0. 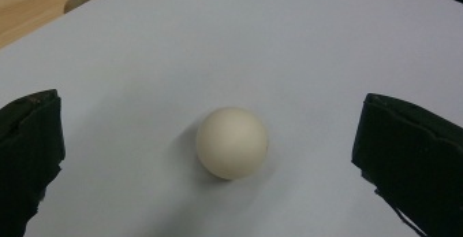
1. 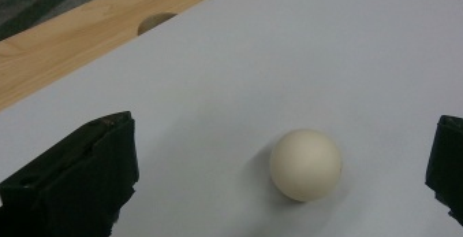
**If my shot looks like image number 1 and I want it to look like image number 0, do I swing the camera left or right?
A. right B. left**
A

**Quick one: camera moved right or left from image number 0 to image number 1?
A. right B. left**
B

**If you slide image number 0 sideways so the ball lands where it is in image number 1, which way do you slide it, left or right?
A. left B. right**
B

